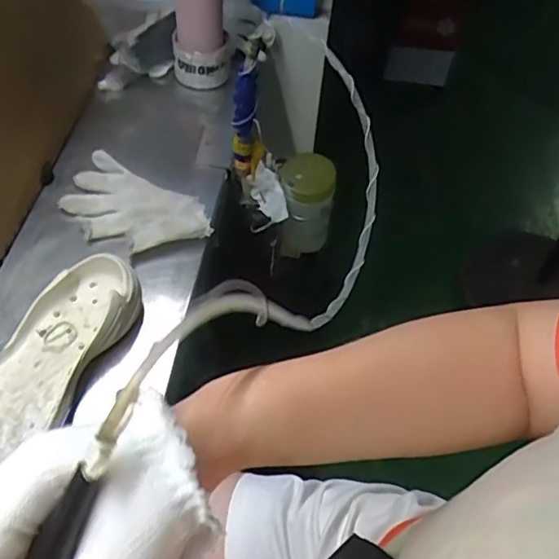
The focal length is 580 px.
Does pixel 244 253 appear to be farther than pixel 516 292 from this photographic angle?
No

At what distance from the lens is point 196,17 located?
80.2cm

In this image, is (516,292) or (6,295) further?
(516,292)

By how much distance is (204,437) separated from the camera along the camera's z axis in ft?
0.82

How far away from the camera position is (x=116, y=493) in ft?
0.75

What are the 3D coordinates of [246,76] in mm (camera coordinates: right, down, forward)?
(-37, -225, 645)

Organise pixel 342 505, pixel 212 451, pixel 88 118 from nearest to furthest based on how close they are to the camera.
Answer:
pixel 212 451, pixel 342 505, pixel 88 118

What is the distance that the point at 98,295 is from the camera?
591mm

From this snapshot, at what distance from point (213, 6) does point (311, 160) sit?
0.814 ft

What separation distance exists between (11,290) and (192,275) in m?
0.19

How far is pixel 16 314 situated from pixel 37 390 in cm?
10.8

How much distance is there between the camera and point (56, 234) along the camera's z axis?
671 millimetres

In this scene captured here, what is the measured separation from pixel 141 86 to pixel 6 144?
26.1 cm

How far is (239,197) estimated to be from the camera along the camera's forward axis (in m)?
0.81

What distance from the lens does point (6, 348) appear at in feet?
1.78

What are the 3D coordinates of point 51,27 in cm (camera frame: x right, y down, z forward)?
(-27.8, -30.8, 71.2)

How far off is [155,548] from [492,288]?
171.6 centimetres

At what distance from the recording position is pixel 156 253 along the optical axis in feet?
2.14

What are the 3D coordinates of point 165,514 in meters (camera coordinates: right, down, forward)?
(-0.044, 0.092, 0.227)

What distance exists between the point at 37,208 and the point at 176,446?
0.55 m

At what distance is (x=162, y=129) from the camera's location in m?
0.89

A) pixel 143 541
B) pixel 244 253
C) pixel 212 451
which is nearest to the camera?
pixel 143 541

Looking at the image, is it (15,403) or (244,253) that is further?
(244,253)
